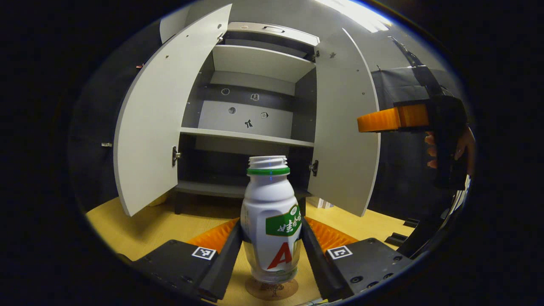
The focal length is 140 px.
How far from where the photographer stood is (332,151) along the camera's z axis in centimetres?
38.0

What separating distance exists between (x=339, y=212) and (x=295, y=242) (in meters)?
0.546

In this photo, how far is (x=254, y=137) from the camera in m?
0.412

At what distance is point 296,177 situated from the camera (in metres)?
0.598

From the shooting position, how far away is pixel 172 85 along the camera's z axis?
8.75 inches

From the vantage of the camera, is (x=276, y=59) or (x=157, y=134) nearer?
(x=157, y=134)

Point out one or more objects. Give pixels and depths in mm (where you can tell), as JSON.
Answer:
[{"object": "wooden table", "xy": [127, 229]}, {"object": "white bottle", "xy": [270, 199], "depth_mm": 102}, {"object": "round cork coaster", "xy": [272, 290]}]

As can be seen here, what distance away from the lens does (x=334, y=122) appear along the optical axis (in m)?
0.377

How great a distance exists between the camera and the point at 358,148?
0.282 meters

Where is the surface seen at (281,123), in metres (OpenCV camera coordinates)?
(0.059, -0.197, 0.745)

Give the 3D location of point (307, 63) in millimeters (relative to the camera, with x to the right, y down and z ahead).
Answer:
(173, -501, 497)

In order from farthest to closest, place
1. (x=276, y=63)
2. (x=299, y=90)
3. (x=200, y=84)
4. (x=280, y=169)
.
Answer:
(x=299, y=90)
(x=276, y=63)
(x=200, y=84)
(x=280, y=169)

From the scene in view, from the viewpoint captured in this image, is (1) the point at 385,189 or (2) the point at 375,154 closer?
(2) the point at 375,154

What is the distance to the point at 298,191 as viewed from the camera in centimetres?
47.9

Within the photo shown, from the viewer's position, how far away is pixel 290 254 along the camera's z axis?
96 mm

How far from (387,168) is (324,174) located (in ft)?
2.731

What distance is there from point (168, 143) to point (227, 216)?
347 mm

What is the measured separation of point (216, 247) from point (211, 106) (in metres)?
0.721
